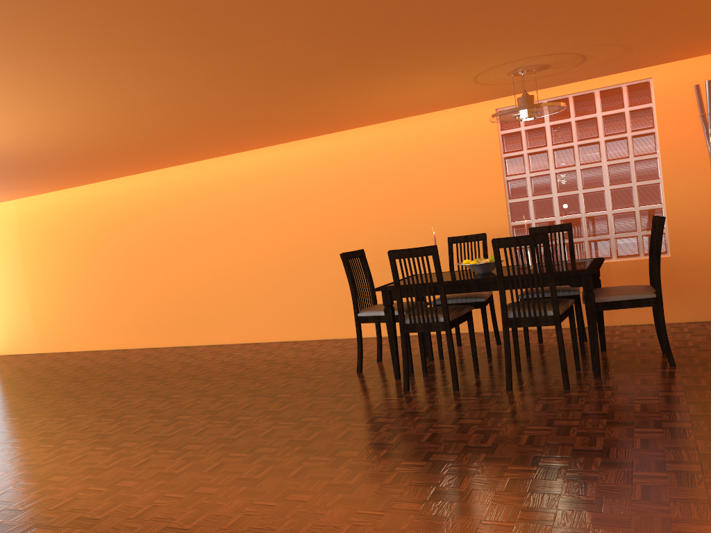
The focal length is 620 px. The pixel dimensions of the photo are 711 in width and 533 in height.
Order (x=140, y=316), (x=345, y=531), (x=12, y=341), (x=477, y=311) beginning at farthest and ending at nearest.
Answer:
1. (x=12, y=341)
2. (x=140, y=316)
3. (x=477, y=311)
4. (x=345, y=531)

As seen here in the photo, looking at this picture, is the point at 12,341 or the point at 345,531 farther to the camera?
the point at 12,341

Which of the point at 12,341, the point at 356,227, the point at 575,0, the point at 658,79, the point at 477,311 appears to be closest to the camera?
the point at 575,0

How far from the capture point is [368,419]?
3.04m

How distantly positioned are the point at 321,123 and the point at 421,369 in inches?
72.3

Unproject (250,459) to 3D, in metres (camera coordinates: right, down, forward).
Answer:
(-0.46, 0.84, 2.69)

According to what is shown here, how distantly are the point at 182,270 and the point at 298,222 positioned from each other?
142 centimetres

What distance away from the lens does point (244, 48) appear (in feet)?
8.14

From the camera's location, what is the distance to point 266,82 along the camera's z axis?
304cm

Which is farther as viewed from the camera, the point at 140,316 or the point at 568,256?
the point at 140,316

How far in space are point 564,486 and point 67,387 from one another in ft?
13.4

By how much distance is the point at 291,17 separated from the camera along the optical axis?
7.19 ft

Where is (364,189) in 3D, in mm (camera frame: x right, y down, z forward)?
(74, -651, 5225)

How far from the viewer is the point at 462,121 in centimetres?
482

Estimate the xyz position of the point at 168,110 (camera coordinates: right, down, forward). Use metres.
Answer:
(-1.02, -0.85, 3.37)

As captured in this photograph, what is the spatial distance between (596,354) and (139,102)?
8.85 feet

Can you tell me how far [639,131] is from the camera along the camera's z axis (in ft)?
14.2

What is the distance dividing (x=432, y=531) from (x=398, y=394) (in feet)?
5.11

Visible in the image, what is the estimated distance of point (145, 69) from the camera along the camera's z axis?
8.44 feet

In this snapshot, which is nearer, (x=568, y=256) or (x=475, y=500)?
(x=475, y=500)

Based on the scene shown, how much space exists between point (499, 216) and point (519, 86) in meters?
1.13

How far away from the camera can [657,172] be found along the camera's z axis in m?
4.30

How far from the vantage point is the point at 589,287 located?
322cm
